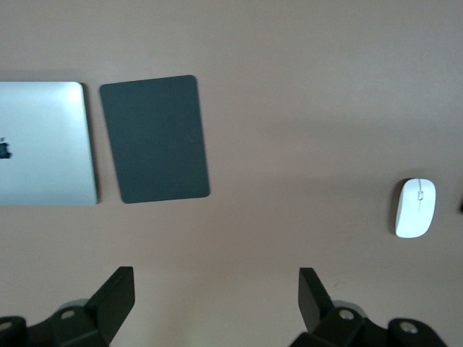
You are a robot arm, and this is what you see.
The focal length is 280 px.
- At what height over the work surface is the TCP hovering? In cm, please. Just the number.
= 33.6
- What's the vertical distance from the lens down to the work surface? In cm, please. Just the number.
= 47.8
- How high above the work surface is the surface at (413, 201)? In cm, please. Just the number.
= 2.6
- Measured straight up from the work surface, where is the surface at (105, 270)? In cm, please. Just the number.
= 0.0
